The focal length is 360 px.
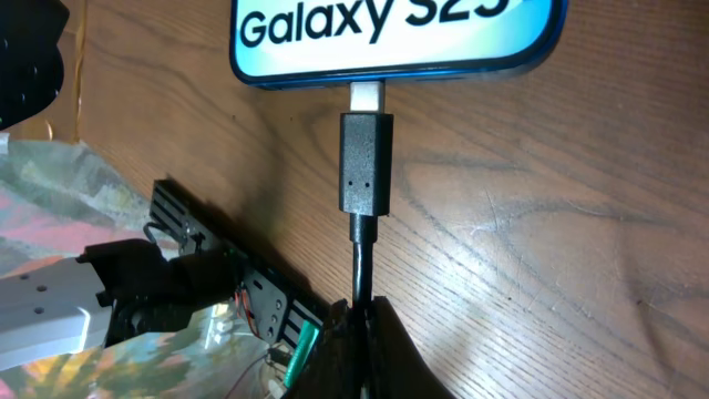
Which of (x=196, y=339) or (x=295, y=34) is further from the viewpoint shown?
(x=196, y=339)

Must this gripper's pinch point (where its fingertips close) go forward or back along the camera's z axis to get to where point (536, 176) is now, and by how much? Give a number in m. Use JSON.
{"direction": "forward", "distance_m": 0.153}

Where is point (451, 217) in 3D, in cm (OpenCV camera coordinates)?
(8.0, 1.6, 28.7)

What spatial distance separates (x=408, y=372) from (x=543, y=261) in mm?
227

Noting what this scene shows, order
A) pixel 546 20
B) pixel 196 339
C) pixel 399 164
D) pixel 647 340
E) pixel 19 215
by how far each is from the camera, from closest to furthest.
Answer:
pixel 546 20
pixel 647 340
pixel 399 164
pixel 19 215
pixel 196 339

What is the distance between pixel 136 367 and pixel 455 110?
4.192ft

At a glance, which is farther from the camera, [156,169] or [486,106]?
[156,169]

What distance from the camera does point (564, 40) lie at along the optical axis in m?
0.231

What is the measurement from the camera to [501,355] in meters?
0.273

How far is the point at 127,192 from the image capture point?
0.879m

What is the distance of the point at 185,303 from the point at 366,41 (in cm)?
34.6

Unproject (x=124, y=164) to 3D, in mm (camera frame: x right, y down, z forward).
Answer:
(-396, -58, 624)

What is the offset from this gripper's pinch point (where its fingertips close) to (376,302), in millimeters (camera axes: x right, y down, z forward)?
(6, -9, -5)

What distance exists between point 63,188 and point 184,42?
0.526m

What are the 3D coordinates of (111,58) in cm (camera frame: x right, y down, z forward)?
(-41.6, -24.2, 61.7)

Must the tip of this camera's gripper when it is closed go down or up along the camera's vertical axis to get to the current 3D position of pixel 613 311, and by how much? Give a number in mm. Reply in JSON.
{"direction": "down", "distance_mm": 39}

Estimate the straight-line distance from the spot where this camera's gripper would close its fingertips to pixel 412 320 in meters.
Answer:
0.240

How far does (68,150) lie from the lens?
74.1 centimetres

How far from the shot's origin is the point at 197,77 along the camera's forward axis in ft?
1.543

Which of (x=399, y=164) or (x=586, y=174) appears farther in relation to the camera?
(x=399, y=164)

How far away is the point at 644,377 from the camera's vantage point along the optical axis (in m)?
0.223

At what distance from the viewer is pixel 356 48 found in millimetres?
78

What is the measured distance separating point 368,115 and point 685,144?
22.0 centimetres

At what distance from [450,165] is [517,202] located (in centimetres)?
5.7

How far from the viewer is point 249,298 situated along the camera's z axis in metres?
0.401

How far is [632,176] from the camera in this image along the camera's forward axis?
8.55 inches

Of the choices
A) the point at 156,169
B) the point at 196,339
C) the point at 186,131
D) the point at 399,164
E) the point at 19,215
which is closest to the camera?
the point at 399,164
